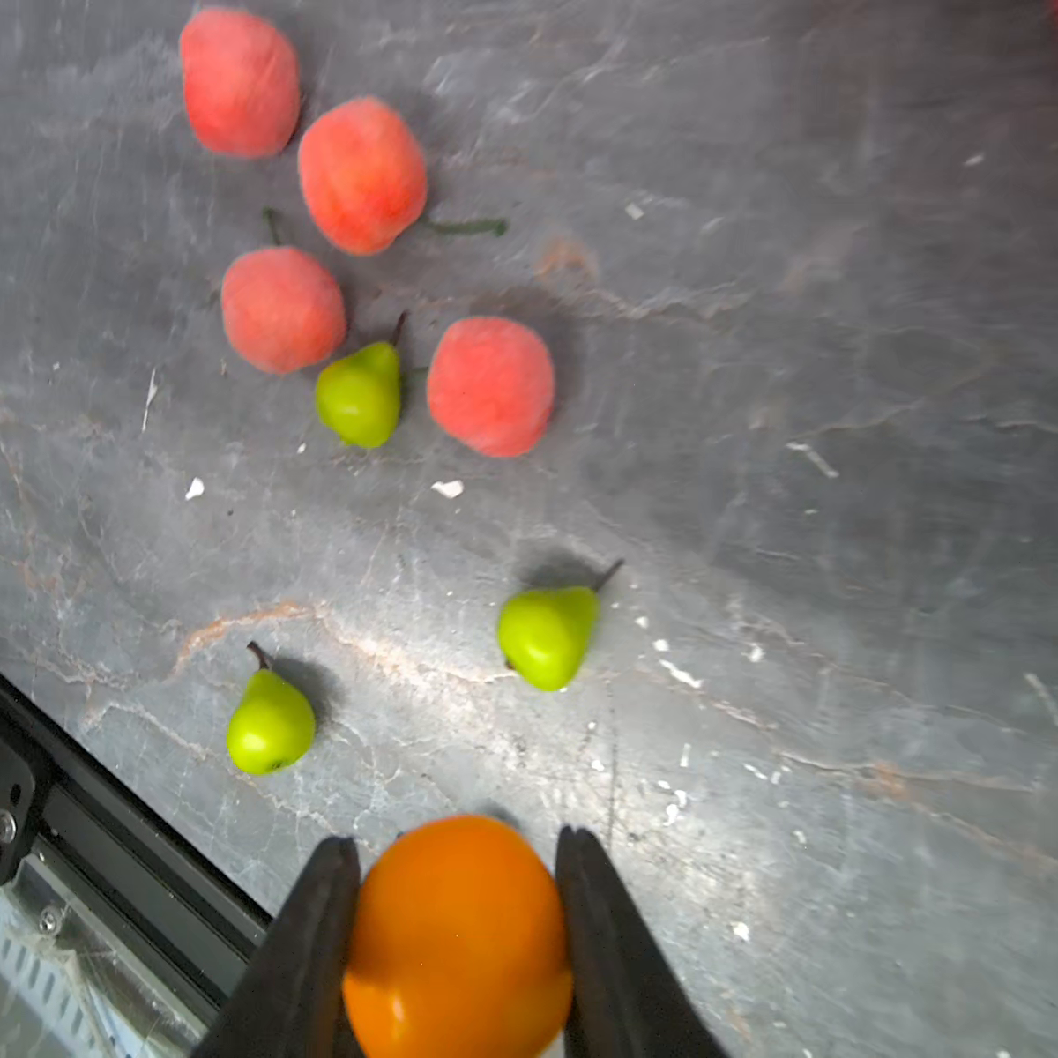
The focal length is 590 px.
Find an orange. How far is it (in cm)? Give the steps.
Pixel: (458, 975)
Endpoints: (351, 936), (565, 936)
Size in pixels = 565 - 351 = 214 px
Physical size ≈ 2.8 cm
Depth = focal length × physical size / size in pixels = 590 × 2.8 / 214 = 7.7 cm
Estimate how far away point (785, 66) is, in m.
0.176
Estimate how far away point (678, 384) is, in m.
0.189
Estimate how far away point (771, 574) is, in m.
0.183
